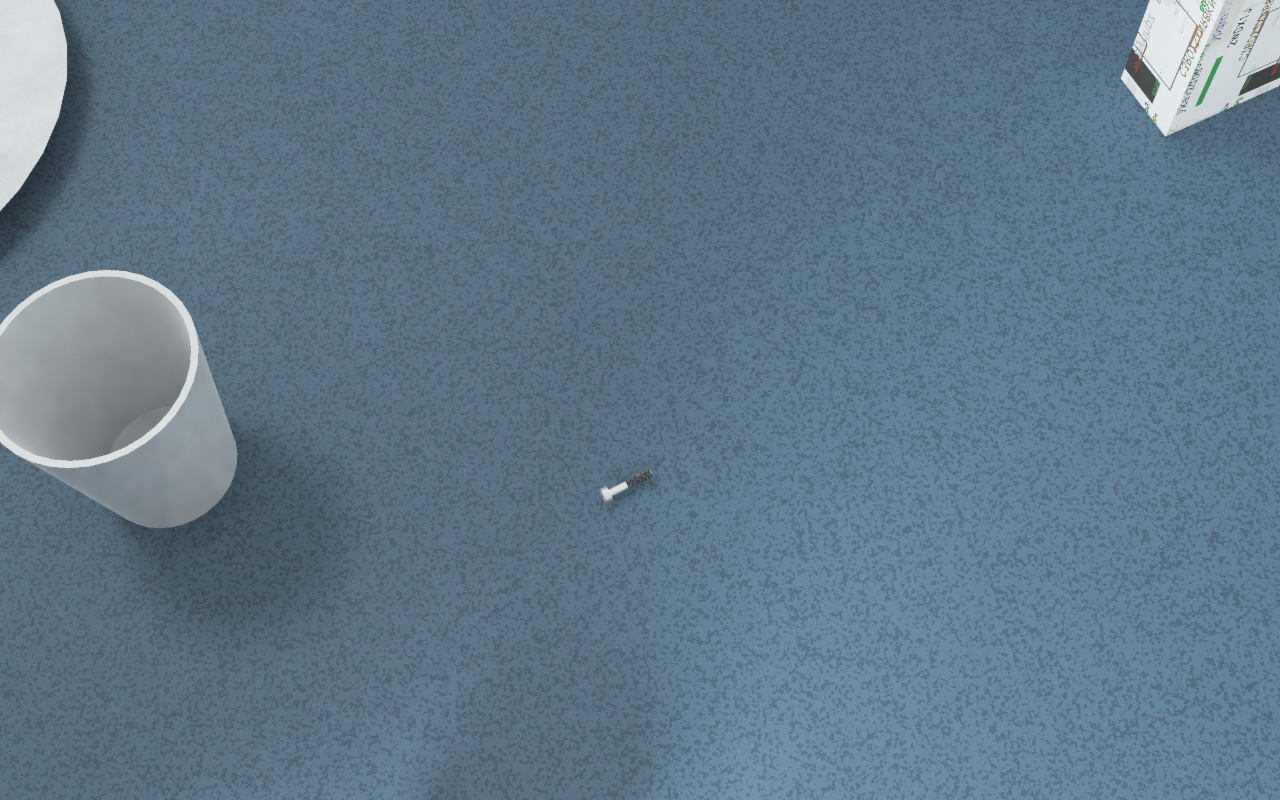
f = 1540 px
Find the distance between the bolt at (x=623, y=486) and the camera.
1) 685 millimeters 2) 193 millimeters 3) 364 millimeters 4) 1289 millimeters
1

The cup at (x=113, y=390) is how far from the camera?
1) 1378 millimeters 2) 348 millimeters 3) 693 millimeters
3

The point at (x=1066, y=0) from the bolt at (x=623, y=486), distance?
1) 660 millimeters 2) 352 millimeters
2

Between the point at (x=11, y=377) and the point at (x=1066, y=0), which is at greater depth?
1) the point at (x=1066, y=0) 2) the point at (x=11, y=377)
1

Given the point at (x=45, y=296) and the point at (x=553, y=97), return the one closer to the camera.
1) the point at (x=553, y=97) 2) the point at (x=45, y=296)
2

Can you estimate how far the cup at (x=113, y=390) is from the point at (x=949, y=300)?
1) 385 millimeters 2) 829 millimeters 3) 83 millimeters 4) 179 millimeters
1

